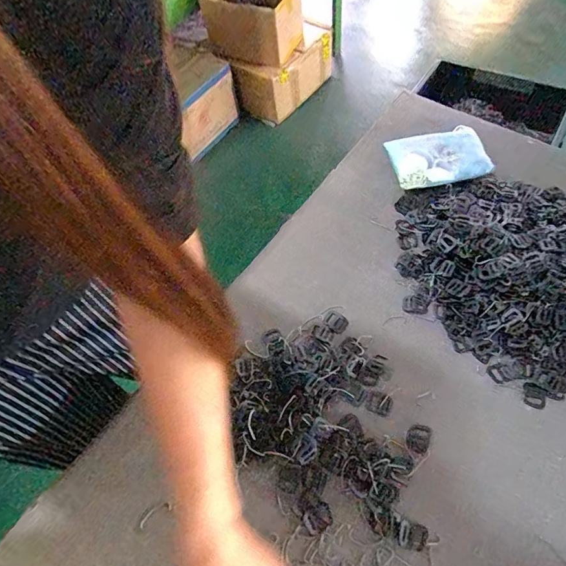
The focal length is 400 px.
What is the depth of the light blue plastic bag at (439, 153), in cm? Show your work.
Edges: (392, 168), (484, 147)
Real span ~ 16.3 cm
Span in the image = sqrt((484 - 392)**2 + (168 - 147)**2) = 94 px
Distance from the camera = focal length * real span / span in the image = 400 * 16.3 / 94 = 69.4 cm
